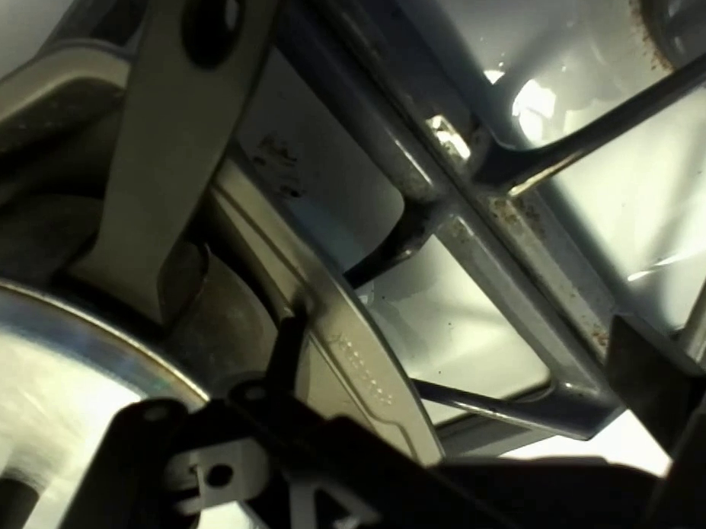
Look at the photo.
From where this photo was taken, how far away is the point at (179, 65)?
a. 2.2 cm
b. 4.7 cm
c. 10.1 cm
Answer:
c. 10.1 cm
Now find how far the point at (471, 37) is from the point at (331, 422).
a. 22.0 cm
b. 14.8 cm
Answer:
b. 14.8 cm
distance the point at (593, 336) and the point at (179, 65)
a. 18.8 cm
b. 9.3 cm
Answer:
a. 18.8 cm
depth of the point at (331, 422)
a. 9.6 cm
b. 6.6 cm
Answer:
a. 9.6 cm
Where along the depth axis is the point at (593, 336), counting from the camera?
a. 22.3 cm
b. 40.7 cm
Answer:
a. 22.3 cm
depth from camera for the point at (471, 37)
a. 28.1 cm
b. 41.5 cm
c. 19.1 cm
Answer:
c. 19.1 cm
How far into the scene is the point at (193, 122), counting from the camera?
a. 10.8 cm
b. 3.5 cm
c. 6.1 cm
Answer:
a. 10.8 cm
